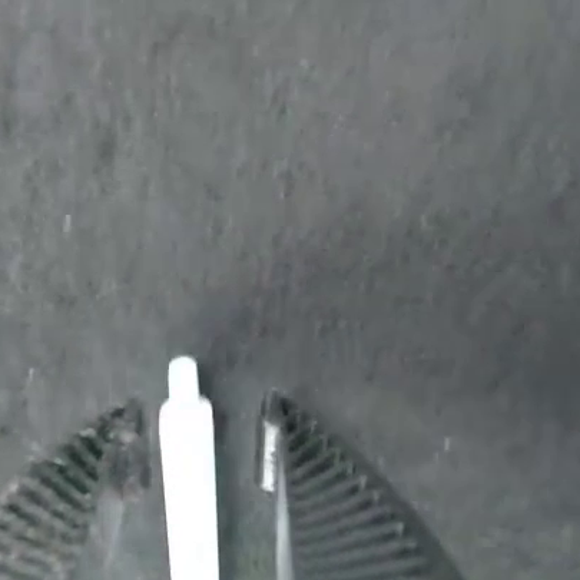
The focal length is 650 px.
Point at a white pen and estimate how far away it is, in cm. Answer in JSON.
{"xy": [191, 499], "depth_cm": 12.8}
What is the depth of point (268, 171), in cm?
11.9
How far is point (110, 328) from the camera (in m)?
0.132
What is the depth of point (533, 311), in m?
0.126
